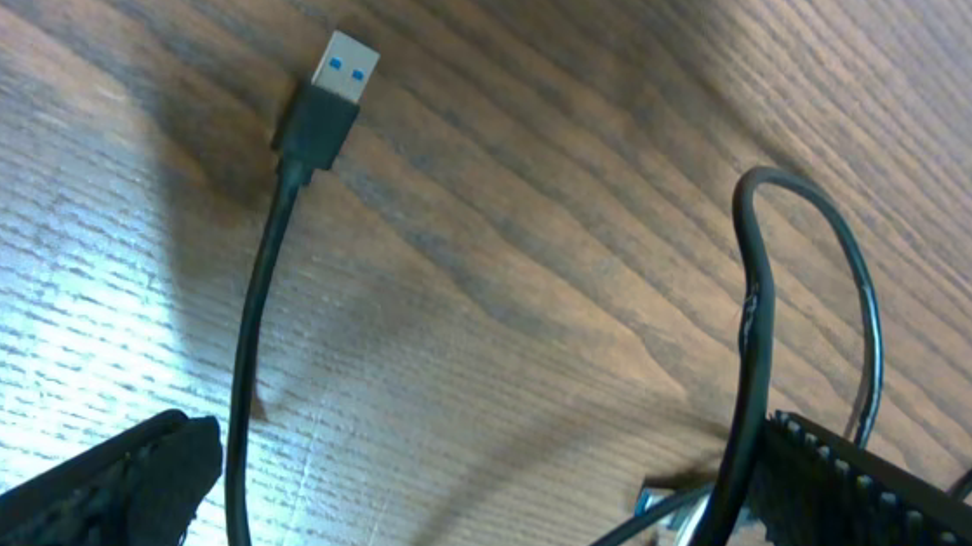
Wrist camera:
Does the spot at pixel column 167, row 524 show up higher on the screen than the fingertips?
No

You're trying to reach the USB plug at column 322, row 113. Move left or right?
Left

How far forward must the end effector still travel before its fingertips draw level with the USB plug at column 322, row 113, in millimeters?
Approx. 57 millimeters

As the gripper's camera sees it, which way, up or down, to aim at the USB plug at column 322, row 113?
Up

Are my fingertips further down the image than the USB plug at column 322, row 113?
Yes

